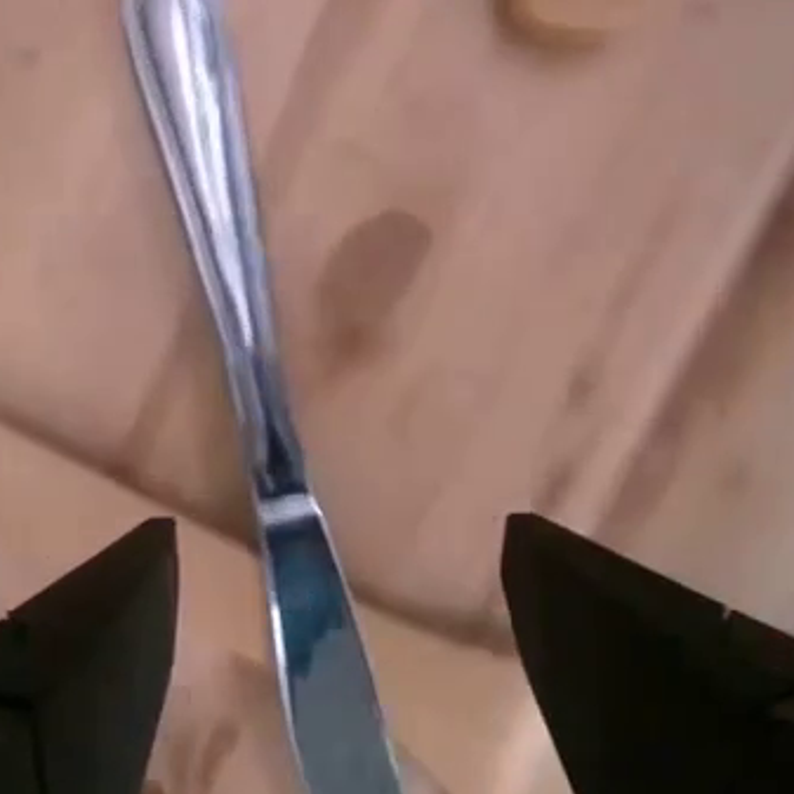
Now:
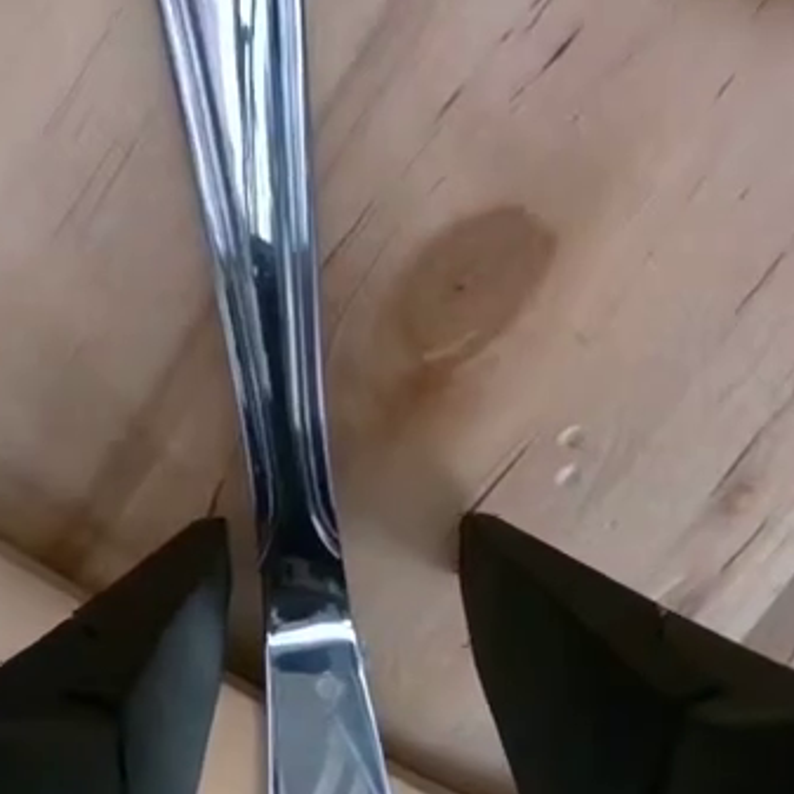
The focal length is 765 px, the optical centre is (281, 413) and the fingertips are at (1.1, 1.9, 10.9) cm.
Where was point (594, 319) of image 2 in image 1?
[460, 282]
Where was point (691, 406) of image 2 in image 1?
[538, 334]
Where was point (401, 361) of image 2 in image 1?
[332, 324]
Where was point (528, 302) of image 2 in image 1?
[413, 276]
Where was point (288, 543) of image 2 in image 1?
[267, 459]
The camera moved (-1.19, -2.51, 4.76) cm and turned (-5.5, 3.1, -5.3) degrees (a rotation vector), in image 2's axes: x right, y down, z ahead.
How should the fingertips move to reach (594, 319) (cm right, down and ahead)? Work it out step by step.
Match in image 1: (460, 282)
Lens distortion: small
With the camera's turn undone = (460, 282) rotated by (5.5, -3.1, 5.3) degrees = (435, 223)
Parallax in x = 435 - 594 = -159 px
Pixels from centre = 435 - 281 = 154 px
Depth = (focal length × move right - pixels from centre × move ahead) / parallax = (765 × (-1.19) - 154 × 4.76) / (-159) = (-910.35 - 733.04) / (-159) = -1643.39 / (-159) = 10.3 cm
Right of the camera = (x - centre x) × depth / focal length = (594 - 281) × 10.3 / 765 = 4.2 cm
Down from the camera = (y - centre y) × depth / focal length = (319 - 413) × 10.3 / 765 = -1.3 cm
Offset = (right, down, depth) - fingertips = (4.2, -1.3, 10.3) - (1.1, 1.9, 10.9) = (3.1, -3.2, -0.6) cm
Would the fingertips close on that exact spot? no
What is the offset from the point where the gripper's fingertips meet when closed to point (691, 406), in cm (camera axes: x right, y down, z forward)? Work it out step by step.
Match in image 1: (538, 334)
Lens distortion: small
With the camera's turn undone = (538, 334) rotated by (5.5, -3.1, 5.3) degrees = (505, 283)
Parallax in x = 505 - 691 = -186 px
Pixels from centre = 505 - 281 = 224 px
Depth = (focal length × move right - pixels from centre × move ahead) / parallax = (765 × (-1.19) - 224 × 4.76) / (-186) = (-910.35 - 1066.24) / (-186) = -1976.59 / (-186) = 10.6 cm
Right of the camera = (x - centre x) × depth / focal length = (691 - 281) × 10.6 / 765 = 5.7 cm
Down from the camera = (y - centre y) × depth / focal length = (406 - 413) × 10.6 / 765 = -0.1 cm
Offset = (right, down, depth) - fingertips = (5.7, -0.1, 10.6) - (1.1, 1.9, 10.9) = (4.6, -2.0, -0.3) cm
Would the fingertips close on that exact spot? no
